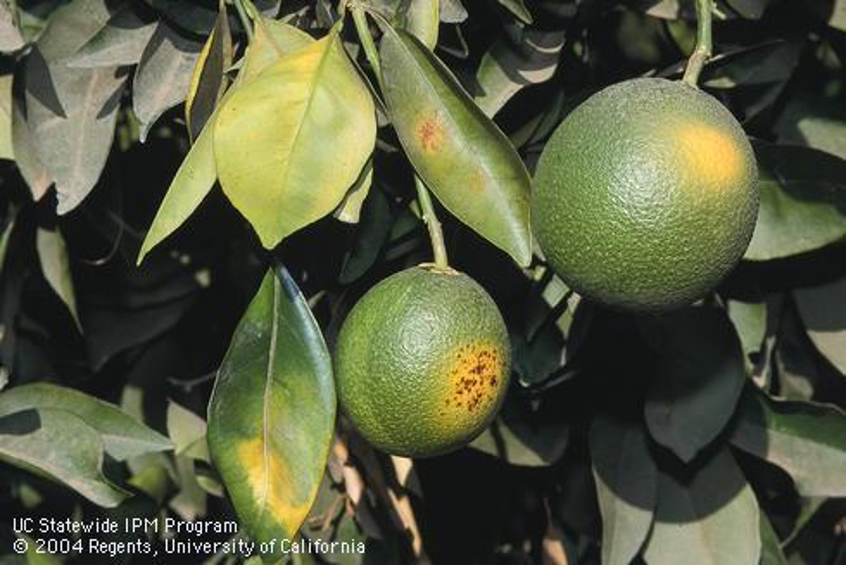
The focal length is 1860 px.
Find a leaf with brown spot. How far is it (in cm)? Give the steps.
Location: (456, 146)
Opposite edges: (384, 35), (529, 261)
Apparent size = √((529 - 384)² + (261 - 35)²) = 269 px
True size ≈ 8.4 cm
Distance from the camera = focal length × true size / apparent size = 1860 × 8.4 / 269 = 58.1 cm
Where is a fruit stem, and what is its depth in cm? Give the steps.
Location: (432, 223)
Opposite edges: (416, 175), (444, 266)
Apparent size = √((444 - 416)² + (266 - 175)²) = 95 px
True size ≈ 3.1 cm
Distance from the camera = focal length × true size / apparent size = 1860 × 3.1 / 95 = 60.7 cm
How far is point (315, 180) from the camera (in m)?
0.552
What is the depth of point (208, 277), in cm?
76.5
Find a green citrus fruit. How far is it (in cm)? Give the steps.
Location: (646, 196)
Opposite edges: (586, 296), (705, 94)
Apparent size = √((705 - 586)² + (296 - 94)²) = 234 px
True size ≈ 7.0 cm
Distance from the camera = focal length × true size / apparent size = 1860 × 7.0 / 234 = 55.6 cm
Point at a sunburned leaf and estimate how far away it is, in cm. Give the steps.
Location: (275, 412)
Opposite edges: (268, 539), (282, 270)
Apparent size = √((282 - 268)² + (539 - 270)²) = 269 px
True size ≈ 8.4 cm
Distance from the camera = focal length × true size / apparent size = 1860 × 8.4 / 269 = 58.1 cm
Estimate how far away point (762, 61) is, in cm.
67.3
